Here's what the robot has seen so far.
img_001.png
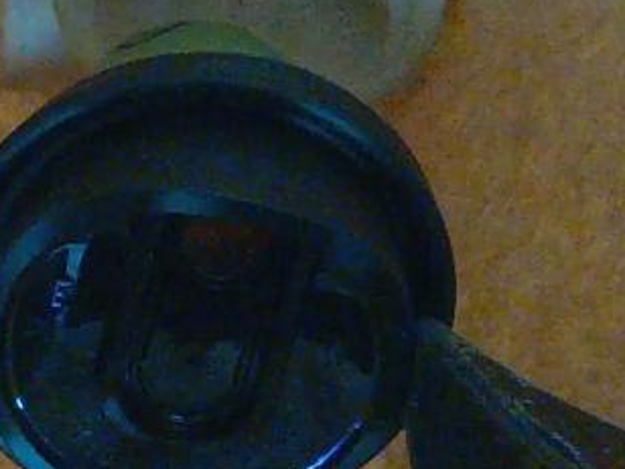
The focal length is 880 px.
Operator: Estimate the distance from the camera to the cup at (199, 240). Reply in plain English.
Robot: Somewhere near 13.7 cm.
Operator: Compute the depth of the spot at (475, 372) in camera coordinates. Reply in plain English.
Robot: The camera is 11.6 cm from the spot at (475, 372).
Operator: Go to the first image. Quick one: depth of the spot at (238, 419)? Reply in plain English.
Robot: It's about 14.3 cm away.
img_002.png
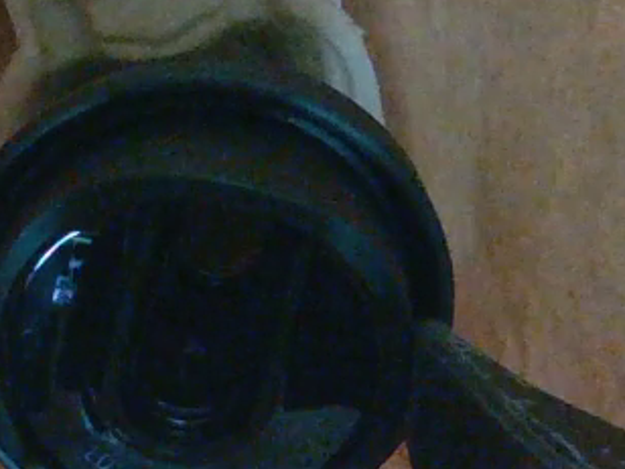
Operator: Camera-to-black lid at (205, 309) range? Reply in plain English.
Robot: Estimated at 13.6 cm.
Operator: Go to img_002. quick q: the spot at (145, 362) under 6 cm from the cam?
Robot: No.
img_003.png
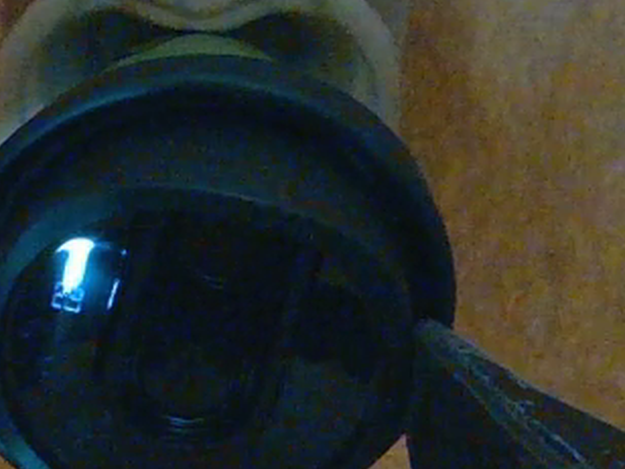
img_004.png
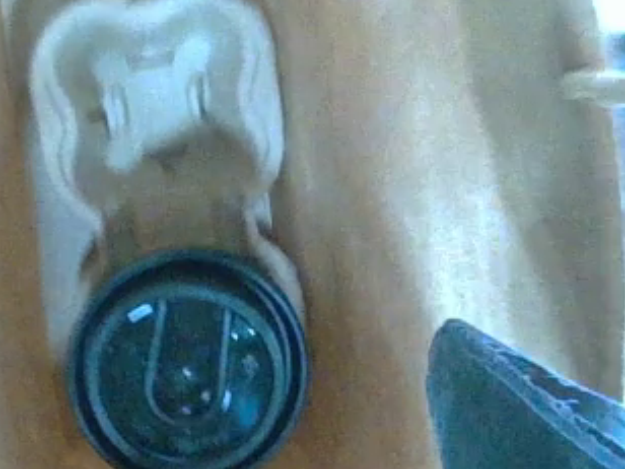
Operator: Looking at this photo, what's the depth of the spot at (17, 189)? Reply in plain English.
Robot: The camera is 32.8 cm from the spot at (17, 189).
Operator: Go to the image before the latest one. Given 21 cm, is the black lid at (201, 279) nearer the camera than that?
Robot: Yes.
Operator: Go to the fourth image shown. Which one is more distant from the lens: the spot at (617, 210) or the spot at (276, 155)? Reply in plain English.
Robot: I'd go with the spot at (276, 155).
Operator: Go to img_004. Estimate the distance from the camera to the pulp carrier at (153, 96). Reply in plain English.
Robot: Roughly 35.6 cm.
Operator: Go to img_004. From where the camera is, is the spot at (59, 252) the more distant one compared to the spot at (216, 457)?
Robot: Yes.
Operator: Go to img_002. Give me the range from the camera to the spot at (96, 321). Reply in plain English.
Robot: Approximately 13.3 cm.
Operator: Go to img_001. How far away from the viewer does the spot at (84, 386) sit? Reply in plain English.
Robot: I'd estimate 13.8 cm.
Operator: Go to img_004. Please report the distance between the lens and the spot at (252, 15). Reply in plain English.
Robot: 34.8 cm from the camera.
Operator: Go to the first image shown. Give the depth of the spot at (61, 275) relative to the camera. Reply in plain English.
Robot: Depth: 13.4 cm.
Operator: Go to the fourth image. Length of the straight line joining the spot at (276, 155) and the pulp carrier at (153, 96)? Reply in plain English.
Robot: Approximately 5.6 cm.
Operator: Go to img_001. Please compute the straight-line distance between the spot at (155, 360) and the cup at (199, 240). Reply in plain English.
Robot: It comes to 2.1 cm.
